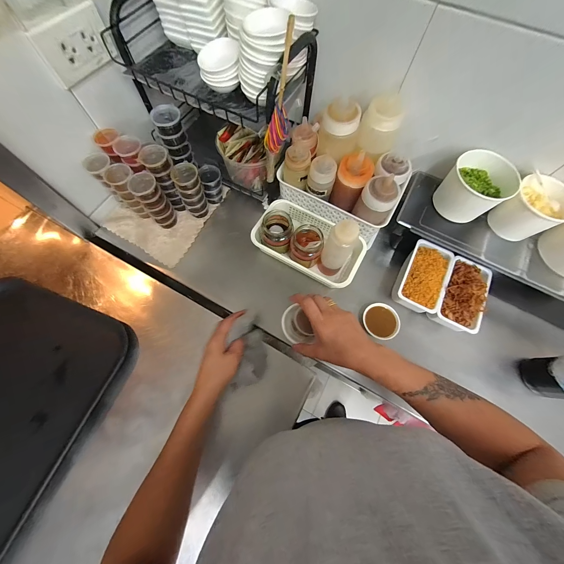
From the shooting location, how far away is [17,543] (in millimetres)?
358

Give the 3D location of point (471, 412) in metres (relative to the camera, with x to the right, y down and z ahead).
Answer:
(0.232, 0.160, 0.290)

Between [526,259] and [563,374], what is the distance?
20.6 centimetres

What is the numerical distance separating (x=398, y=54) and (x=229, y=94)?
29.1 centimetres

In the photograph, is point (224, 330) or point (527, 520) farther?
point (224, 330)

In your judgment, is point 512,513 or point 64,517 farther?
point 64,517

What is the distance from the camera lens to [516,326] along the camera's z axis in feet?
1.629

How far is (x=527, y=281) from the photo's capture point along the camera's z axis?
441 millimetres

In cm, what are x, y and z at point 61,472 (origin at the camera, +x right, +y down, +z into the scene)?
(-36.7, 31.7, 39.5)

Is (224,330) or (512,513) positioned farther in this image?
(224,330)

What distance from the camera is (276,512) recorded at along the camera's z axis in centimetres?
18.4

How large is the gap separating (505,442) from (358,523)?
21.9 centimetres

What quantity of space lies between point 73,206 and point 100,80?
0.786 ft

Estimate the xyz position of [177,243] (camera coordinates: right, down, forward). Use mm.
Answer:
(-240, -89, 542)

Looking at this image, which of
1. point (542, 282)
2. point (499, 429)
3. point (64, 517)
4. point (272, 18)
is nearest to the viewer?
point (499, 429)

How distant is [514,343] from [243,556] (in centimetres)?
61.0

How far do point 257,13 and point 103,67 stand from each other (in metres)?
0.300

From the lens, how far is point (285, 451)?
235 millimetres

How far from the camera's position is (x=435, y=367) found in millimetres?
493

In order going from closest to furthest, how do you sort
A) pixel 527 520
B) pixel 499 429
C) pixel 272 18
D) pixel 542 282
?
1. pixel 527 520
2. pixel 499 429
3. pixel 272 18
4. pixel 542 282

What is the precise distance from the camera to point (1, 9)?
30.8 centimetres

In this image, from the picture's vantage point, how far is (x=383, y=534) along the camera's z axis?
0.170 m

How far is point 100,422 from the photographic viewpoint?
41.3 cm
